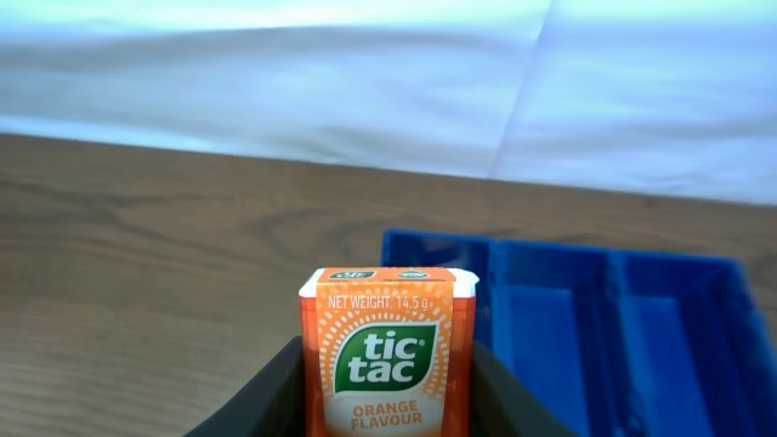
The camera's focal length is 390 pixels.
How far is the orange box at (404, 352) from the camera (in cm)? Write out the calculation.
Real span ≈ 3.5 cm
Endpoints: (305, 352), (471, 352)
Span in pixels = 471 − 305 = 166 px
Depth = focal length × real span / span in pixels = 390 × 3.5 / 166 = 8.2 cm
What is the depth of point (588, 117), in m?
0.36
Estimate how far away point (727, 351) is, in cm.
31.1
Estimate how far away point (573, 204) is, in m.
0.47
